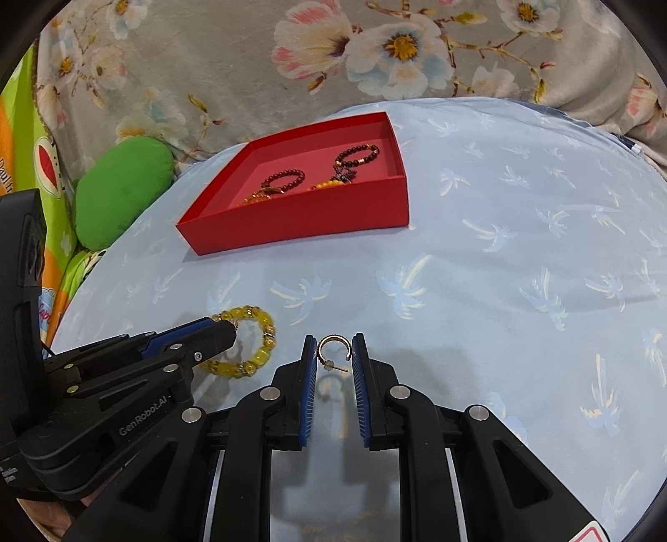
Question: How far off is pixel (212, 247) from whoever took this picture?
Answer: The depth is 26 cm.

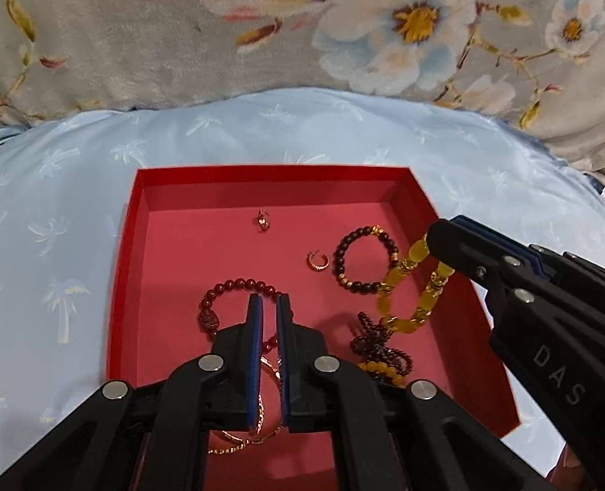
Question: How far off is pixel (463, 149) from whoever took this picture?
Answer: The depth is 35 cm.

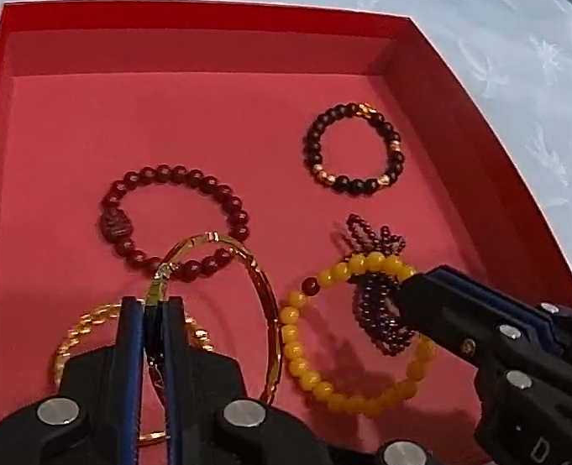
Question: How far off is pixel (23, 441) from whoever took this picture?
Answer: The depth is 6 cm.

